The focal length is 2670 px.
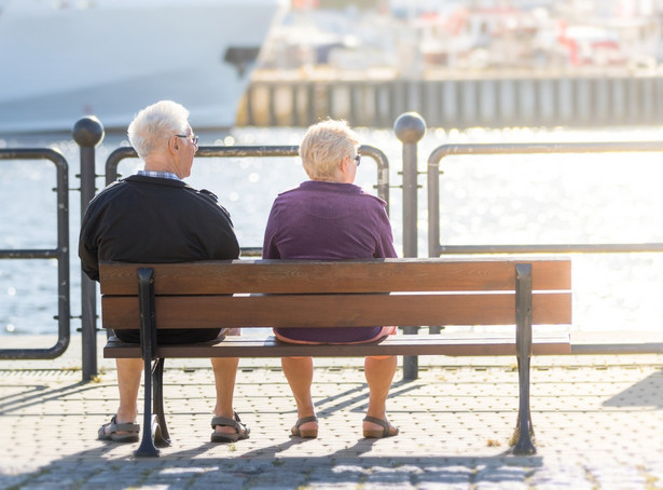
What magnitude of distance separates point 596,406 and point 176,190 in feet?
7.21

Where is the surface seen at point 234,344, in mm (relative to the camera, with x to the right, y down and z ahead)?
(-314, 323, 8668)

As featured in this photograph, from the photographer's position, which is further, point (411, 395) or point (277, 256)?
point (411, 395)

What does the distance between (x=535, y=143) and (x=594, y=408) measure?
1771mm

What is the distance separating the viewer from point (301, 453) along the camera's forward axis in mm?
8591

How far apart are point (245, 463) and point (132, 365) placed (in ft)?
3.94

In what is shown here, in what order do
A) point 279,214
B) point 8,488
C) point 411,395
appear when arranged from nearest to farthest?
point 8,488
point 279,214
point 411,395

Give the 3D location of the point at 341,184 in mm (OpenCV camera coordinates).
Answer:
(32, -202, 8884)

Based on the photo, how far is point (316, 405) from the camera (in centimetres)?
1056

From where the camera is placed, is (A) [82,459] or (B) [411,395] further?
(B) [411,395]

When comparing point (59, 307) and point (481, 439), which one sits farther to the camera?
point (59, 307)

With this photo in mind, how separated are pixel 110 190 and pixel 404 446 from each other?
129 centimetres

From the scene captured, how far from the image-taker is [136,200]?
879 cm

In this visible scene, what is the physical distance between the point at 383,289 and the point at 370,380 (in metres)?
0.81

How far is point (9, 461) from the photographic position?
8383 millimetres

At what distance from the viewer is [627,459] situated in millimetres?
8097

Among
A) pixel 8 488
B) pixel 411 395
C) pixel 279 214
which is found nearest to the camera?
pixel 8 488

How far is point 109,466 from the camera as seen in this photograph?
26.8 ft

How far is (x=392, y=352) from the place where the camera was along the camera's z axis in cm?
861

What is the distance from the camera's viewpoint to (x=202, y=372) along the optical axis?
1219cm

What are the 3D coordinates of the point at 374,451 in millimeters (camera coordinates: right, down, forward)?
(139, 665, 8619)

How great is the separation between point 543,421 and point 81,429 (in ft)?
5.47

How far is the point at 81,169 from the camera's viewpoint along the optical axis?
1214cm
